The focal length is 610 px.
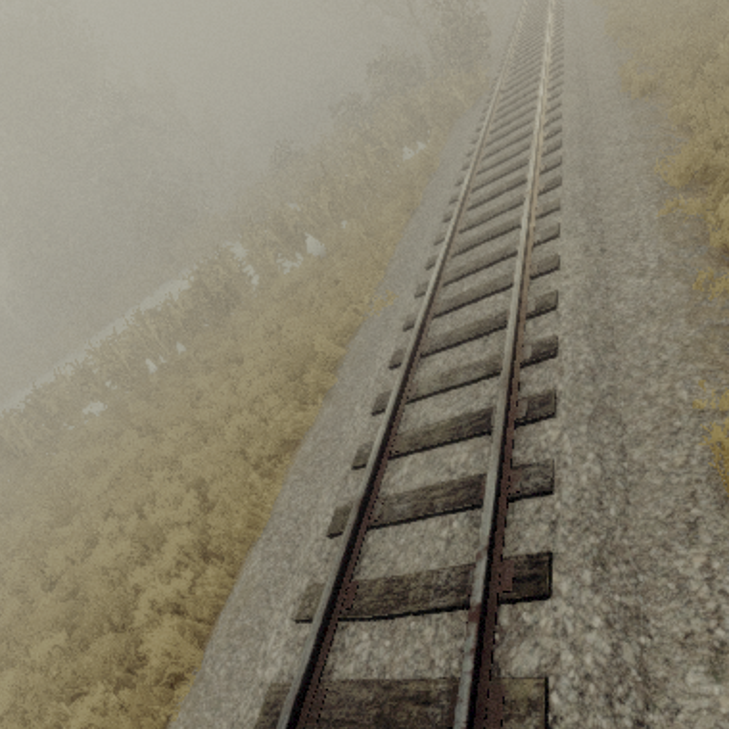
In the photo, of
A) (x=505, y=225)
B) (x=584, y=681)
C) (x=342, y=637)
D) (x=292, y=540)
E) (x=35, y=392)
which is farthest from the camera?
(x=35, y=392)

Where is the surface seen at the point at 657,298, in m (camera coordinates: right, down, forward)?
(3.25, -0.74, 7.18)

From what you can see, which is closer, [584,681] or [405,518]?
[584,681]

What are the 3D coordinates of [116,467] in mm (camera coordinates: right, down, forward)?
(-5450, 2247, 12977)

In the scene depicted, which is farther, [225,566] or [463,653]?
[225,566]

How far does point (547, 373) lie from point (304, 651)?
12.6ft

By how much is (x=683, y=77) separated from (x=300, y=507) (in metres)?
10.9

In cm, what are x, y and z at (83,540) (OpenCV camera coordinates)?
(-537, 334, 1123)

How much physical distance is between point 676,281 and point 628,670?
4.72 m

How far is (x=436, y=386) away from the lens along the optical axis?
25.8 ft

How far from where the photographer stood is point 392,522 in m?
6.23

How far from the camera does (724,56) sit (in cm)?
1163

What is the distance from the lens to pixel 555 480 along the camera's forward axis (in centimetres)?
558

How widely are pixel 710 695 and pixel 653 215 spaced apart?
21.8 feet

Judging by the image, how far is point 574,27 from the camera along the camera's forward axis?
2223 cm

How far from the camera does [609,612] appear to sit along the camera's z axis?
4.40 m

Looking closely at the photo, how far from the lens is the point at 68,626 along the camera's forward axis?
9.21 metres

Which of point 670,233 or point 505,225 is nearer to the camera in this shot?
point 670,233

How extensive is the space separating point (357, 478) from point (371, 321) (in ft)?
15.7

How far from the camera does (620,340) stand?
22.7ft

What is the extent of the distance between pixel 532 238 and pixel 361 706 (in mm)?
7307

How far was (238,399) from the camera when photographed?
41.1ft

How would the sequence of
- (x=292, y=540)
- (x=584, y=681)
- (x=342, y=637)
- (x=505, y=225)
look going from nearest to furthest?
(x=584, y=681) → (x=342, y=637) → (x=292, y=540) → (x=505, y=225)
